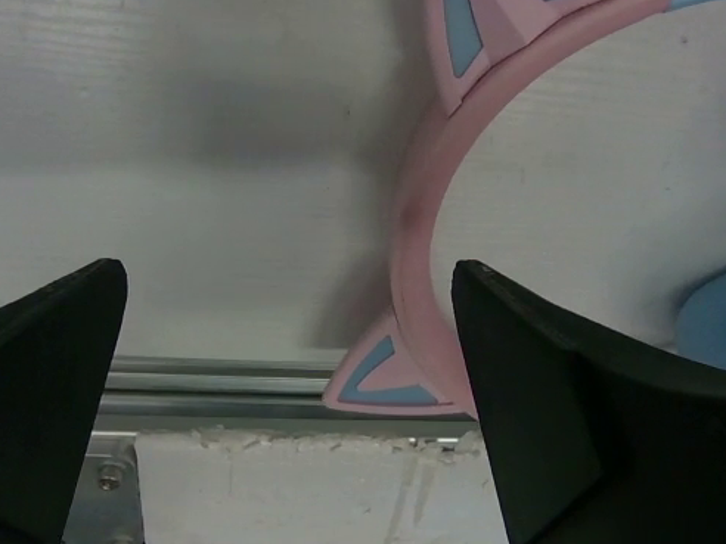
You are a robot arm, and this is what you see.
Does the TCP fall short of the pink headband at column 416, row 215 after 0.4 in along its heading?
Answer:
Yes.
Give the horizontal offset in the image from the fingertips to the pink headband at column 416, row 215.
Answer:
With respect to the gripper tips, the lateral displacement of the pink headband at column 416, row 215 is 3.8 cm to the right.
